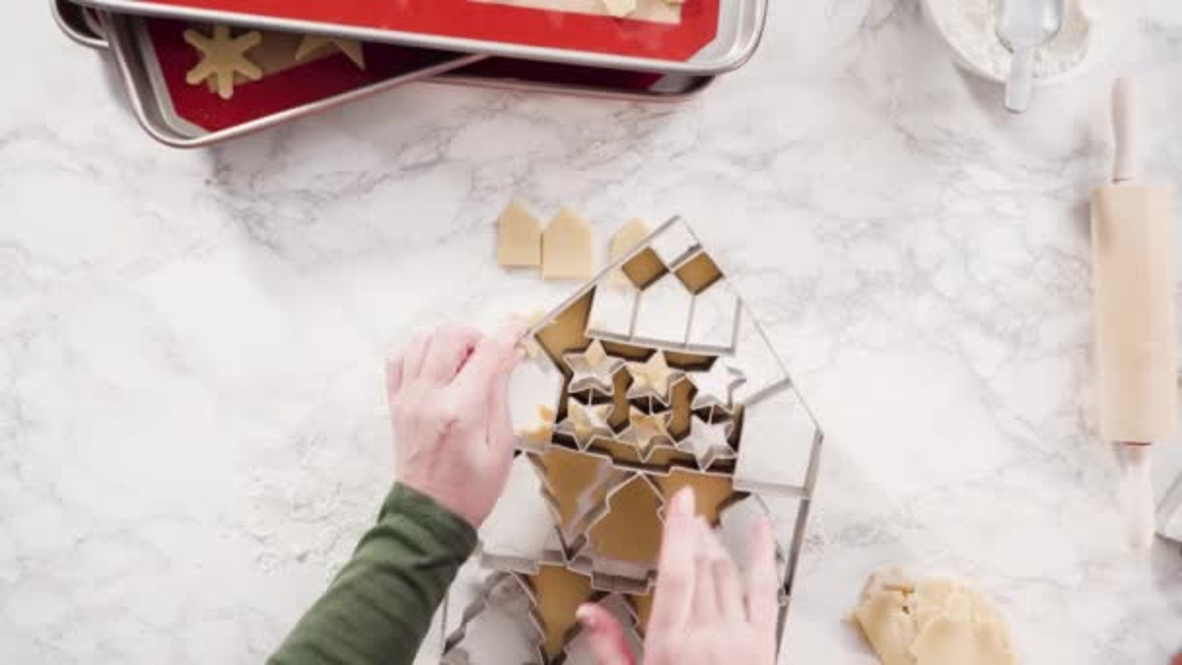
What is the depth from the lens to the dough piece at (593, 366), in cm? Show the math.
Edges: (565, 361), (624, 361)
True span across the line of sight ≈ 3.5 cm
Apparent span = 624 − 565 = 59 px
Focal length ≈ 1090 px
Depth = focal length × true span ÷ apparent span = 1090 × 3.5 ÷ 59 = 64.7 cm
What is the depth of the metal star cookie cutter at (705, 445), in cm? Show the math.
Edges: (677, 445), (731, 445)
True span across the line of sight ≈ 3.5 cm
Apparent span = 731 − 677 = 54 px
Depth = focal length × true span ÷ apparent span = 1090 × 3.5 ÷ 54 = 70.6 cm
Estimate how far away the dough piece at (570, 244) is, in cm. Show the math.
Edges: (566, 208), (566, 280)
True span across the line of sight ≈ 5.1 cm
Apparent span = 280 − 208 = 72 px
Depth = focal length × true span ÷ apparent span = 1090 × 5.1 ÷ 72 = 77.2 cm
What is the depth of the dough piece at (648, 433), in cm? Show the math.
Edges: (644, 413), (644, 461)
True span across the line of sight ≈ 2.9 cm
Apparent span = 461 − 413 = 48 px
Depth = focal length × true span ÷ apparent span = 1090 × 2.9 ÷ 48 = 65.9 cm
